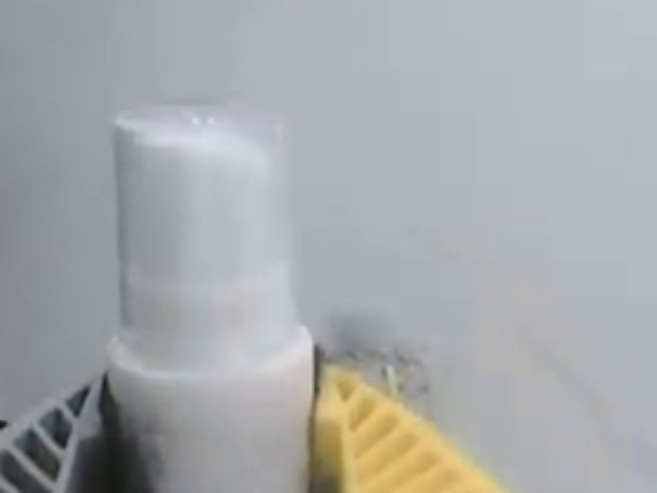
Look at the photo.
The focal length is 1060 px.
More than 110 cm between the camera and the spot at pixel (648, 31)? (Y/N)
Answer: N
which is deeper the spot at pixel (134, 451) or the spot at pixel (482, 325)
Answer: The spot at pixel (482, 325)
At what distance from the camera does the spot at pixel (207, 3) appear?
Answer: 105.2 cm
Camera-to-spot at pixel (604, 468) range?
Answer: 76.1 cm
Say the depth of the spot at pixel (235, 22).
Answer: 102.7 cm
